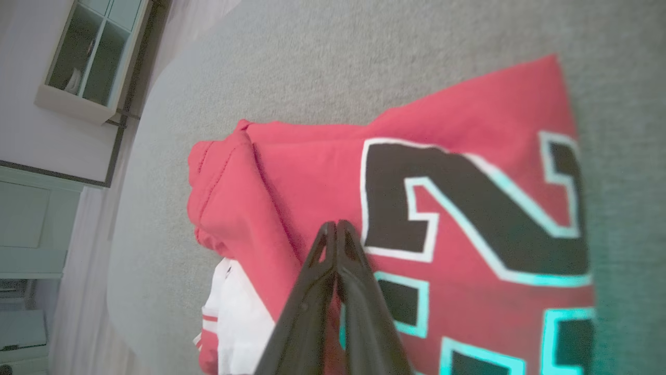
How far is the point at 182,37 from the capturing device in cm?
163.7

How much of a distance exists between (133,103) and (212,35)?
1.91m

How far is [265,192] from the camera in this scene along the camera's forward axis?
4.57 inches

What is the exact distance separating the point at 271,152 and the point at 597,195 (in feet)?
0.41

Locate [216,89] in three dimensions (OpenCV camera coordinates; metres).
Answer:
(-0.125, -0.127, 0.270)

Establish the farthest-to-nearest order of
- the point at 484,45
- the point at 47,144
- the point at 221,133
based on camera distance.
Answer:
the point at 47,144 → the point at 221,133 → the point at 484,45

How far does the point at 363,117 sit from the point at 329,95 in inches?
1.36

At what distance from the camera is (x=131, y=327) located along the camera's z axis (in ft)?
1.15

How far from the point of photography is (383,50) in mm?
138

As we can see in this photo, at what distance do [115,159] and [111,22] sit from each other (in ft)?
3.01

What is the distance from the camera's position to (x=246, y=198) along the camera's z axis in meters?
0.12

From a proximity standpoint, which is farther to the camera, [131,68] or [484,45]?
[131,68]

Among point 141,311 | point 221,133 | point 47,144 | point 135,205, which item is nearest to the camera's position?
point 221,133

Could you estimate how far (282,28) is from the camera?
0.21m

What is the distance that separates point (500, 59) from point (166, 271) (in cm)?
33.4

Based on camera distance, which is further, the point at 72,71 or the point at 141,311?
the point at 72,71

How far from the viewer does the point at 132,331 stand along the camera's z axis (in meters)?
0.35

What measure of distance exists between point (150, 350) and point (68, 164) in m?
2.19

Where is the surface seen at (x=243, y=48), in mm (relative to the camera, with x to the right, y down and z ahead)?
(-89, -159, 252)

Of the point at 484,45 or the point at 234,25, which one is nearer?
the point at 484,45

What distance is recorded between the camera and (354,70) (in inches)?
5.86

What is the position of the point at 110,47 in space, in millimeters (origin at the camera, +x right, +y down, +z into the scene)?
(-1435, -1032, 1567)

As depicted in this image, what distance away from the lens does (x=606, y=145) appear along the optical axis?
7.8 centimetres
